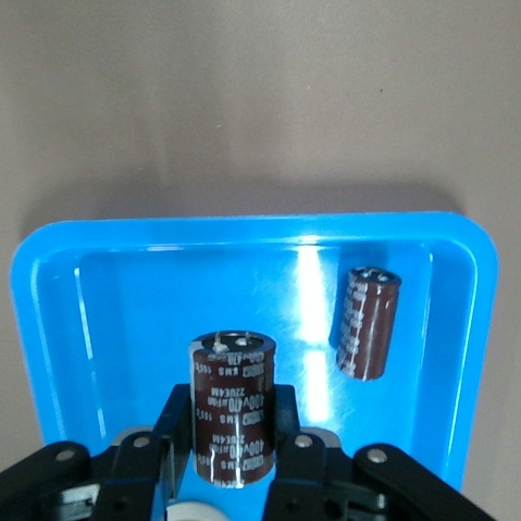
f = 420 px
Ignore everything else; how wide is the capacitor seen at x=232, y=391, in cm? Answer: About 2.7 cm.
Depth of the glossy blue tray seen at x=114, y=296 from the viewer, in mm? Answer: About 257 mm.
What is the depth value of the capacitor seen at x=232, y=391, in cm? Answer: About 13.4 cm.
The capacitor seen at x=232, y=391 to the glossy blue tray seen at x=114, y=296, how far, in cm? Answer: About 14.8 cm.
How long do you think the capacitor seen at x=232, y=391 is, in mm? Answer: About 51 mm.
